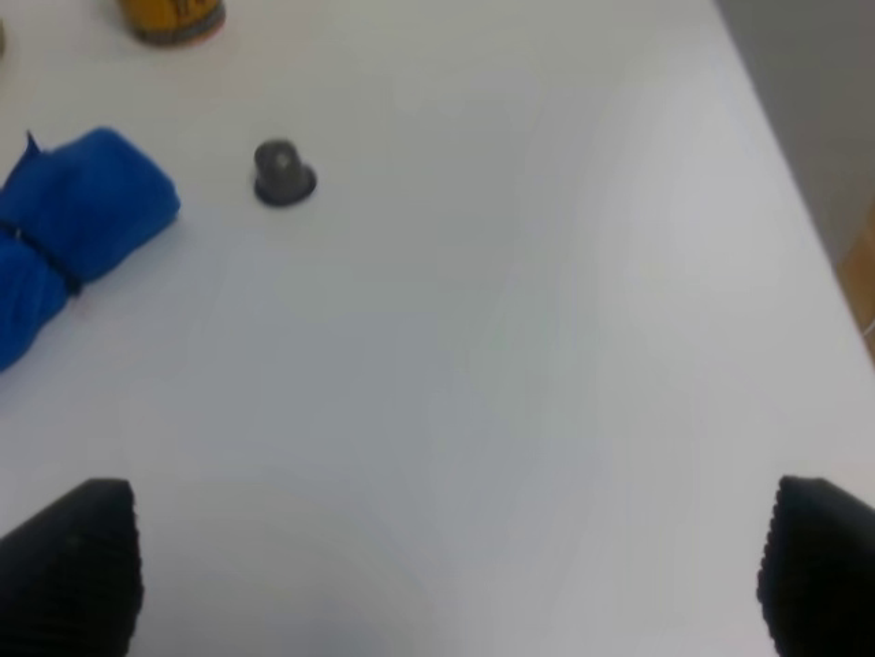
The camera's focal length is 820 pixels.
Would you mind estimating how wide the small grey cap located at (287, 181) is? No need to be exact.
3 centimeters.

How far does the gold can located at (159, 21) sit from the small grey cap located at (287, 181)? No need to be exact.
16 centimeters.

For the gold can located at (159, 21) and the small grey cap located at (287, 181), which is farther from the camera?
The gold can.

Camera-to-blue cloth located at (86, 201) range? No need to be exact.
41 centimeters.

